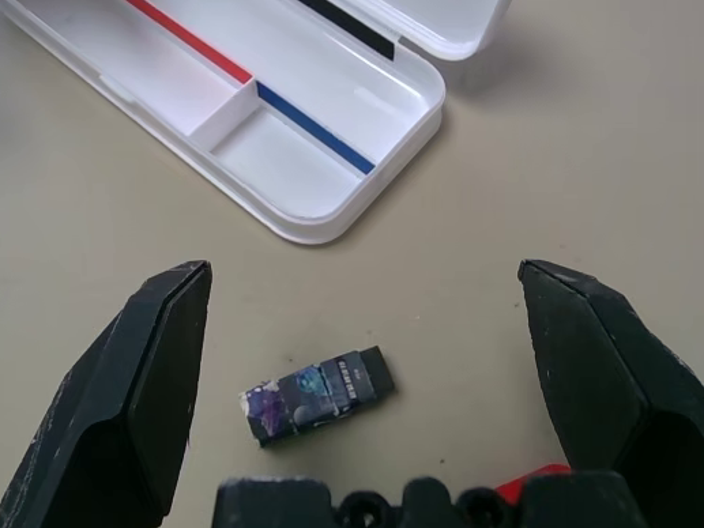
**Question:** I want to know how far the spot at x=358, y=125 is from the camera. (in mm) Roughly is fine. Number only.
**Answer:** 201

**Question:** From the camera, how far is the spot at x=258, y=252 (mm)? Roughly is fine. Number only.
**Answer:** 186

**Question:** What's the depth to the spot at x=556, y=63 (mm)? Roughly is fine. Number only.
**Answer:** 221

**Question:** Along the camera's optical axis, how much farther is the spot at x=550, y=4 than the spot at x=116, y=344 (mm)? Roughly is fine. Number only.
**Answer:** 150

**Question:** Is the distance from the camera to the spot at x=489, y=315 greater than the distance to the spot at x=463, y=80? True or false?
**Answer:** false

